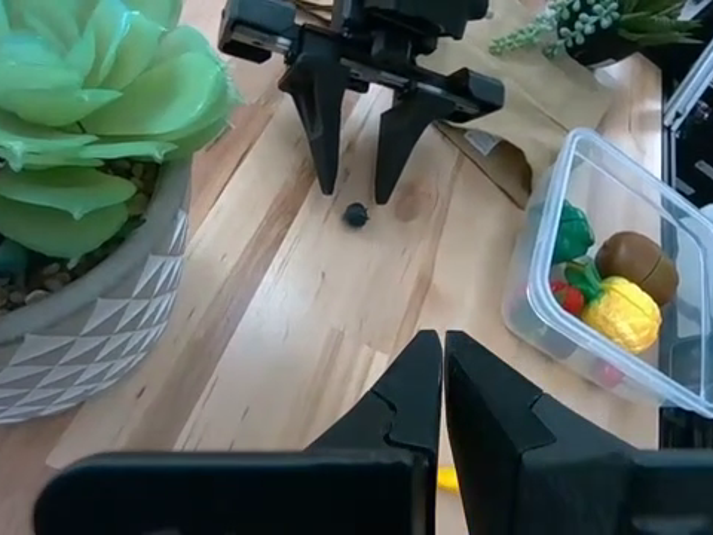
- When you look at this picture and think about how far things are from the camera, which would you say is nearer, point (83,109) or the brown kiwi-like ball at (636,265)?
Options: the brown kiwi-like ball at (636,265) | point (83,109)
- point (83,109)
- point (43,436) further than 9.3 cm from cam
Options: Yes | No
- Yes
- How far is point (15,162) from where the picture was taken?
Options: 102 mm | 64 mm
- 102 mm
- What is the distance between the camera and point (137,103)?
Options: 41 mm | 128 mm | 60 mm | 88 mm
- 128 mm
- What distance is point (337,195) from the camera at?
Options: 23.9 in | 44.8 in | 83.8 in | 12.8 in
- 12.8 in
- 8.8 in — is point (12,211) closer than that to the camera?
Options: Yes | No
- Yes
